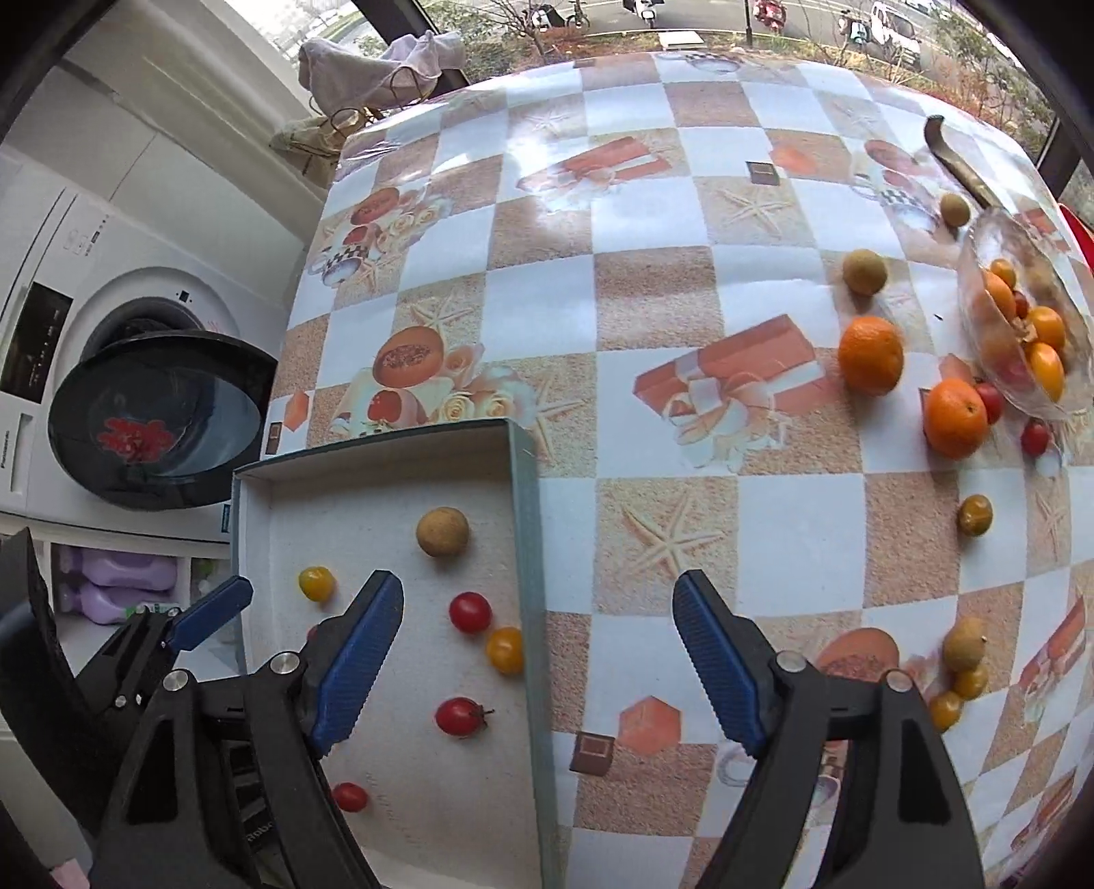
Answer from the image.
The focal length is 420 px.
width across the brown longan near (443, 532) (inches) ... 1.0
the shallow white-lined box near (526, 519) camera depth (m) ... 0.177
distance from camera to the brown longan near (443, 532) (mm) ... 189
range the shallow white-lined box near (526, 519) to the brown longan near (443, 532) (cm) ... 4.2
